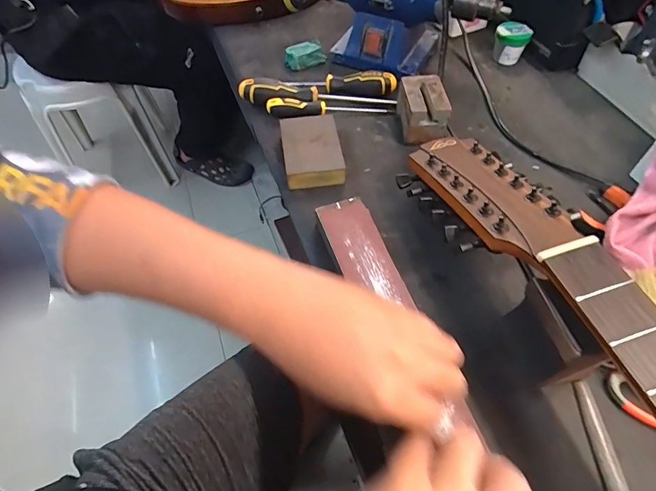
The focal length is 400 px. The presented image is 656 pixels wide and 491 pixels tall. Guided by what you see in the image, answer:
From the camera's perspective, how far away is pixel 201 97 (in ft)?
4.03

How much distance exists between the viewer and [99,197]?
0.960 feet

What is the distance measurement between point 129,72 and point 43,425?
1.09 meters

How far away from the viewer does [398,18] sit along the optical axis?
1.848 ft

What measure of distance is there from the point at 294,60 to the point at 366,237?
362 millimetres

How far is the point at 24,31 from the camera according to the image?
96.4 centimetres

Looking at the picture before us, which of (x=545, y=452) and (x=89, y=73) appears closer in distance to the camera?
(x=545, y=452)

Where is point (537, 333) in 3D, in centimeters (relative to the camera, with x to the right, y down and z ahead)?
(18.1, 7.6, 35.0)

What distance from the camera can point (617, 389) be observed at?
1.124ft

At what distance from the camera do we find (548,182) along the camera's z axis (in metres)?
0.49

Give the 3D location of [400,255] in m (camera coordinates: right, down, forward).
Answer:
(0.078, 0.011, 0.431)

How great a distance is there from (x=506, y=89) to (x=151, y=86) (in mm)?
1049

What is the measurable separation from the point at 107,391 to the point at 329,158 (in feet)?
4.08

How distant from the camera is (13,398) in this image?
48.55 inches

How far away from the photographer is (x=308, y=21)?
0.73m

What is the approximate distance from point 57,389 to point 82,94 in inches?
35.71

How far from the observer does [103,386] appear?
1.32 meters

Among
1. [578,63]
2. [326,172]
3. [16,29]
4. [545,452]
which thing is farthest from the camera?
[16,29]

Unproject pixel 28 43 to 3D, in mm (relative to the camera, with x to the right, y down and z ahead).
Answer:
(-754, -509, 1020)

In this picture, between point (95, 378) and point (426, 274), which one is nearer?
point (426, 274)

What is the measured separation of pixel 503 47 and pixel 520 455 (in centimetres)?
55.8

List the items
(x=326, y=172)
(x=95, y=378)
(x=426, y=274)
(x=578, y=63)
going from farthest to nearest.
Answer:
1. (x=95, y=378)
2. (x=578, y=63)
3. (x=326, y=172)
4. (x=426, y=274)

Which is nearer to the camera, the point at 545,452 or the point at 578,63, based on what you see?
the point at 545,452
